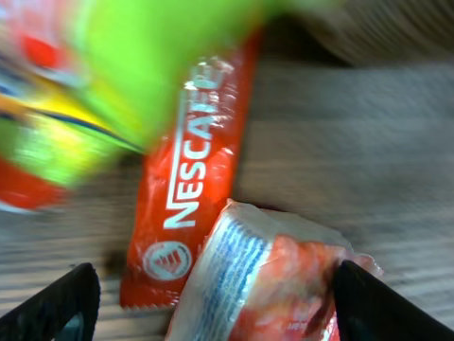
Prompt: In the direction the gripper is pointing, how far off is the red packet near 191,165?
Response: 0.013 m

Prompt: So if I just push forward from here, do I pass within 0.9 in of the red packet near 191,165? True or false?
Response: false

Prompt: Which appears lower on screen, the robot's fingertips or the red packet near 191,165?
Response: the robot's fingertips

